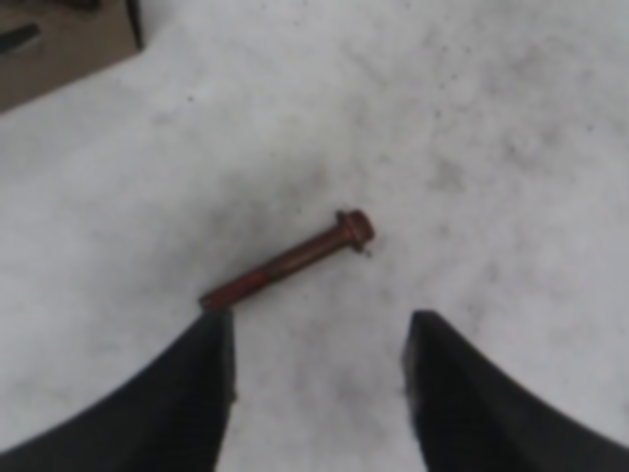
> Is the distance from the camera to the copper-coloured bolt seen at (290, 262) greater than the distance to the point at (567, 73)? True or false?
False
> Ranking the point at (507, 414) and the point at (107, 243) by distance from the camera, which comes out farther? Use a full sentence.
In this photo, of the point at (507, 414) and the point at (107, 243), the more distant one is the point at (107, 243).
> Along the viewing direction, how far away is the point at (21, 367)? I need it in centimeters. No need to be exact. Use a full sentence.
The estimated depth of the point at (21, 367) from the camera is 18 centimeters.
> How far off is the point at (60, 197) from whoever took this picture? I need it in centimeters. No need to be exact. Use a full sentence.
Measured from the camera, the point at (60, 197) is 19 centimeters away.
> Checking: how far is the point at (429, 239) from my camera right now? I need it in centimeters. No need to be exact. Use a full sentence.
The photo places the point at (429, 239) at a depth of 21 centimeters.
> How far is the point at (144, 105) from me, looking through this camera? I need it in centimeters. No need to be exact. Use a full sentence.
The camera sees the point at (144, 105) at a depth of 20 centimeters.
